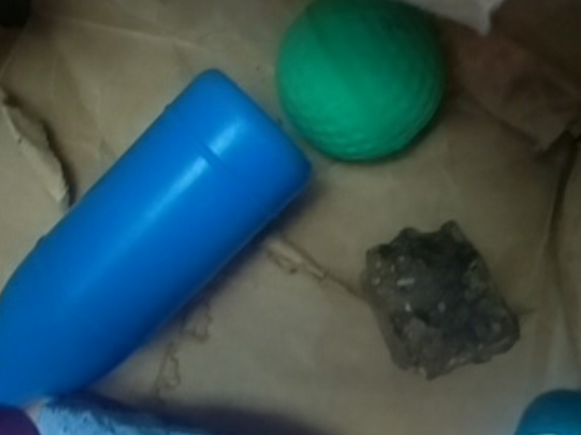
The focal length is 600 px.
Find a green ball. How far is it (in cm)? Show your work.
Location: (361, 59)
Endpoints: (277, 77), (443, 77)
Apparent size = 443 - 277 = 166 px
Real size: about 3.8 cm
Distance = focal length * real size / apparent size = 600 * 3.8 / 166 = 13.7 cm
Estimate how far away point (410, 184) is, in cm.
15.6
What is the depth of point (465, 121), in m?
0.157
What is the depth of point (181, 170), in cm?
12.1
